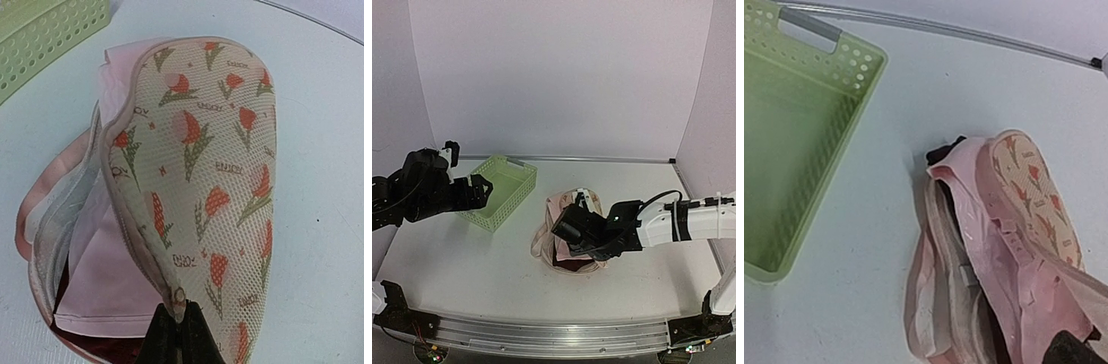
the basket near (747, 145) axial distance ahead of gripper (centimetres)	31.2
